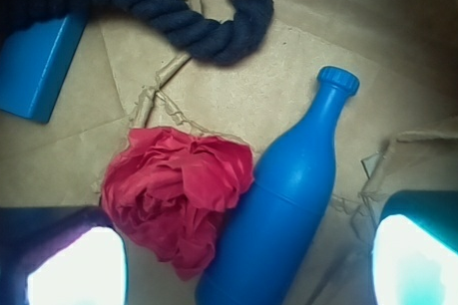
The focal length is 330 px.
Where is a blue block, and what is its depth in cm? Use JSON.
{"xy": [36, 55], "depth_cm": 15.3}
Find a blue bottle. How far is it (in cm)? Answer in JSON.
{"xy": [264, 241], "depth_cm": 11.8}
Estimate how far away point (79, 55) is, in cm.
16.5
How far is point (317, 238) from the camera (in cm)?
14.3
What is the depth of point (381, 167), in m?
0.143
